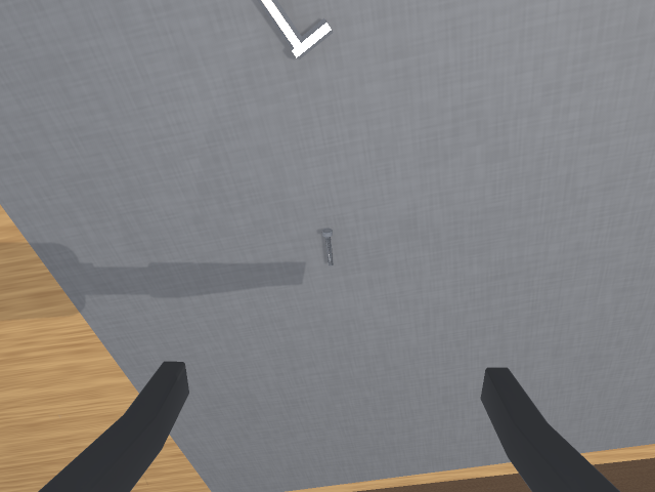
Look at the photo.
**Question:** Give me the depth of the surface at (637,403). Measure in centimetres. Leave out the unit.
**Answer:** 32.1

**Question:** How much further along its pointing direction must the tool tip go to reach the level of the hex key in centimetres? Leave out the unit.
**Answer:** 6.6

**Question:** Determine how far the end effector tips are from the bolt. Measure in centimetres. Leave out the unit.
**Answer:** 9.3

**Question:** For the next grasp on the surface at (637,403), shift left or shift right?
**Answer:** right

